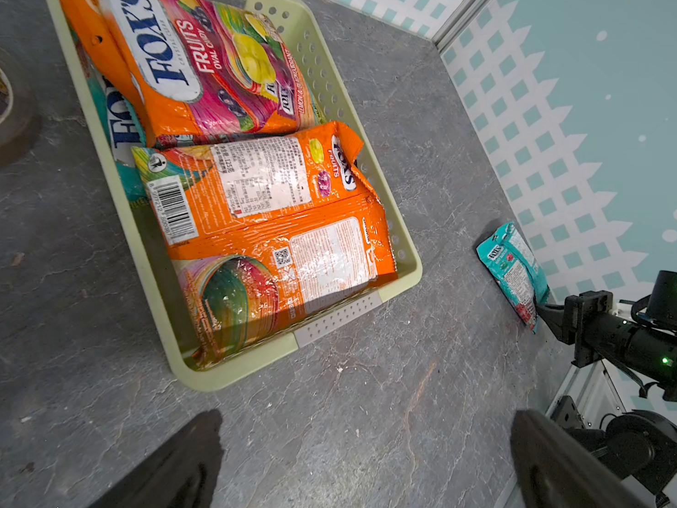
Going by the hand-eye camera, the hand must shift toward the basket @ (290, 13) up.
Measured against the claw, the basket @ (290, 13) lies left.
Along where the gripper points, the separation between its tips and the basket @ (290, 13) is 32.6 cm.
